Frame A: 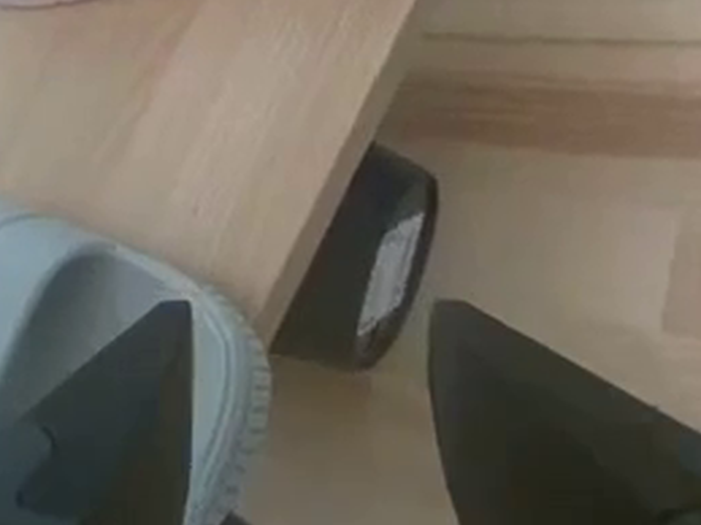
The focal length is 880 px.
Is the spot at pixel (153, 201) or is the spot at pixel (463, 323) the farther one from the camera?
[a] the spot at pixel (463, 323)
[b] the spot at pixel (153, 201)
[b] the spot at pixel (153, 201)
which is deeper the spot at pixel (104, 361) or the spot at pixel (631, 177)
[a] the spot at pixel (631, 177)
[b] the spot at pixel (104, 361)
[a] the spot at pixel (631, 177)
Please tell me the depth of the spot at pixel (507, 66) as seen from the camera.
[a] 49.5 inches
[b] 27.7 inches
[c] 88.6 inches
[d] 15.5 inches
[d] 15.5 inches
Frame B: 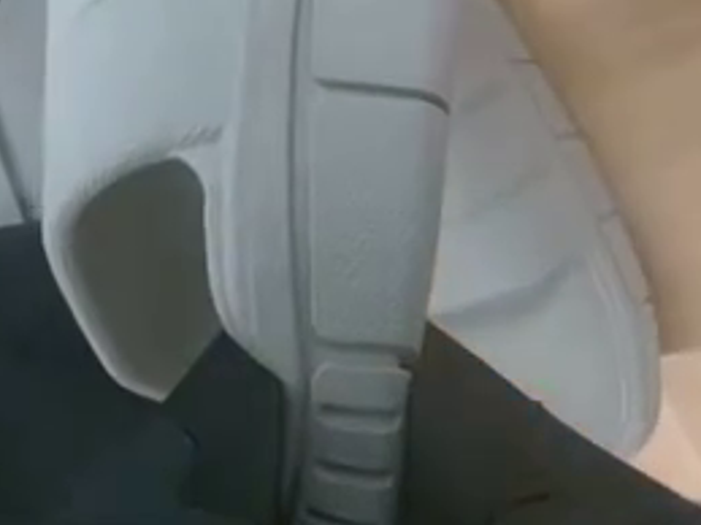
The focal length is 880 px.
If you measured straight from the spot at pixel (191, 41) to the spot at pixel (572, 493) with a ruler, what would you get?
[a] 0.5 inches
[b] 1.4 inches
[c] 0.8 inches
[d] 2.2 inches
[d] 2.2 inches
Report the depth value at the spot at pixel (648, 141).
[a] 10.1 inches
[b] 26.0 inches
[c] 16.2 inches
[a] 10.1 inches
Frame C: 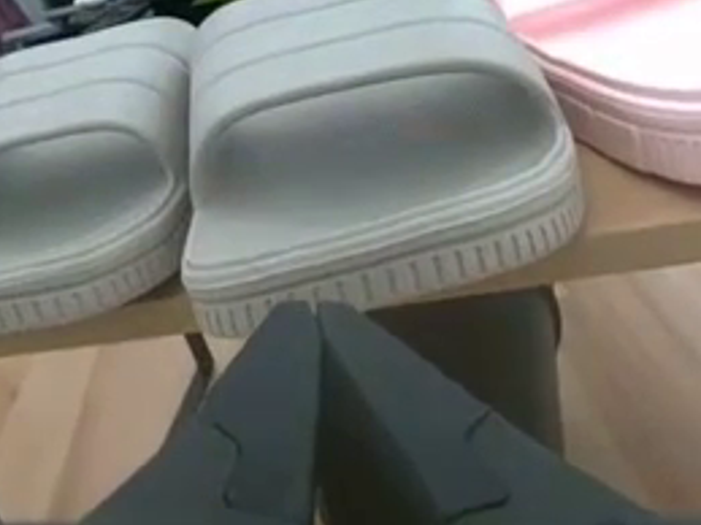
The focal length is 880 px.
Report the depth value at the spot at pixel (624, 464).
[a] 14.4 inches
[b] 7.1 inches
[a] 14.4 inches
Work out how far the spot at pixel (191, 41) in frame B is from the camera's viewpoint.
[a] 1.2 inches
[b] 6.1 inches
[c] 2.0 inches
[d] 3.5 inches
[d] 3.5 inches
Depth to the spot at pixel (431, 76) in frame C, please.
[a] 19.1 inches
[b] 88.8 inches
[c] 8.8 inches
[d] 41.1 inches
[c] 8.8 inches
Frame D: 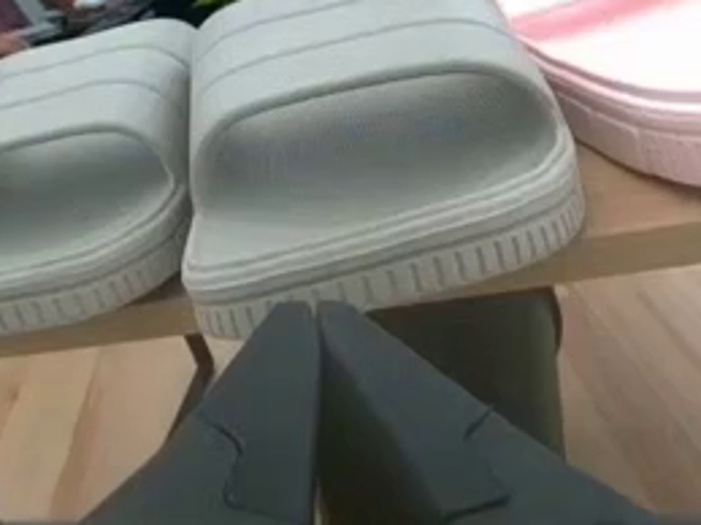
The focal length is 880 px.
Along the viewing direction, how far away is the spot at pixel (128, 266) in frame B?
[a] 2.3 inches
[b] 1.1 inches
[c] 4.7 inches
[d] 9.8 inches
[c] 4.7 inches
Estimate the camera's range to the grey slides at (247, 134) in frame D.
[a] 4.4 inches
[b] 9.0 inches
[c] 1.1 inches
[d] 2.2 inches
[b] 9.0 inches
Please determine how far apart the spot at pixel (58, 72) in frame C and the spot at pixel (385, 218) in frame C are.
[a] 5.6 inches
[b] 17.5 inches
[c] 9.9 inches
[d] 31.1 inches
[a] 5.6 inches
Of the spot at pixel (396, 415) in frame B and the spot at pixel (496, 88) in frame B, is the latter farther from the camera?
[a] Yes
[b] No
[a] Yes
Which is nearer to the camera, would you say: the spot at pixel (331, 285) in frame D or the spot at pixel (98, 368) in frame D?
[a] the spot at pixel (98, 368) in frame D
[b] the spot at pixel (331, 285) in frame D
[b] the spot at pixel (331, 285) in frame D
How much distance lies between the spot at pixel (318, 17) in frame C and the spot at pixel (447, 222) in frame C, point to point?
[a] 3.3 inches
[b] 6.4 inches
[a] 3.3 inches
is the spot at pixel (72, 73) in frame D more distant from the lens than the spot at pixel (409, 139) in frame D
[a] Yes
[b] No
[a] Yes
